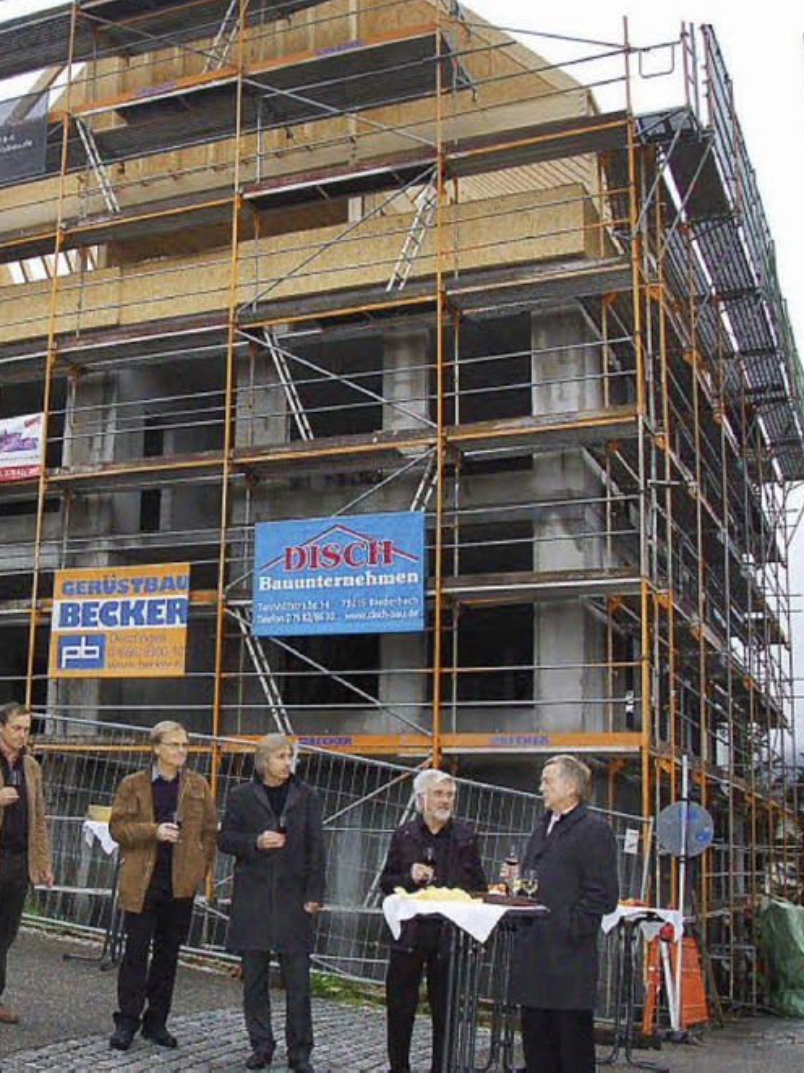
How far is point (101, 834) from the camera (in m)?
10.680
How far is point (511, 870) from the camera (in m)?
6.867
